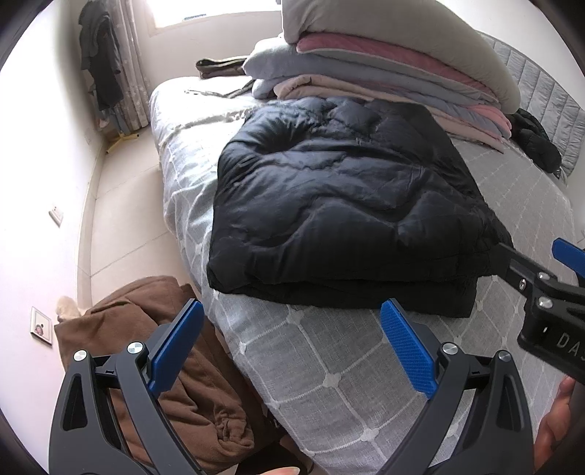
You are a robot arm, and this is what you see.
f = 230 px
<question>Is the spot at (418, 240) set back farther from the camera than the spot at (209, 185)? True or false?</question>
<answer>False</answer>
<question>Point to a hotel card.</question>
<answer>I don't see any hotel card in this image.</answer>
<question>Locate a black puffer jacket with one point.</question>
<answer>(340, 205)</answer>
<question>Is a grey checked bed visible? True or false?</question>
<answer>True</answer>
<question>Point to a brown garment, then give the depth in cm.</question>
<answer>(193, 390), 19.9 centimetres</answer>
